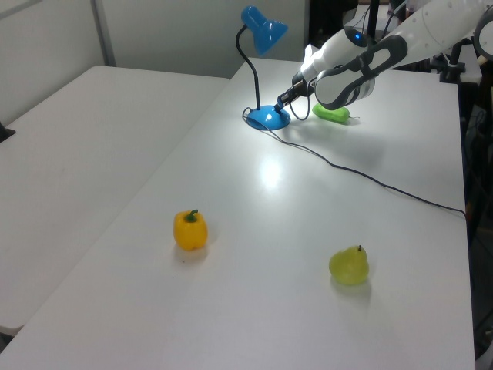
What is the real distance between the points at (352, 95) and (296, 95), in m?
0.24
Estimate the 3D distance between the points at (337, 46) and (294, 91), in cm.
20.1
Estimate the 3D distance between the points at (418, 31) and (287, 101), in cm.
47.3
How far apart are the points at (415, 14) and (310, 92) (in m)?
0.38
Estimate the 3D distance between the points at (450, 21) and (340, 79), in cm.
26.6
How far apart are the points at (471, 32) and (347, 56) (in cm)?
30.4
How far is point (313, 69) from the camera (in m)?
1.28
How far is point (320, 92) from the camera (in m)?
1.18
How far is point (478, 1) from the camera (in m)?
0.95
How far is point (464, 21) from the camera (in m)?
0.97
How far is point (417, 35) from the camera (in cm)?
103.0
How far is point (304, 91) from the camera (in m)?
1.34
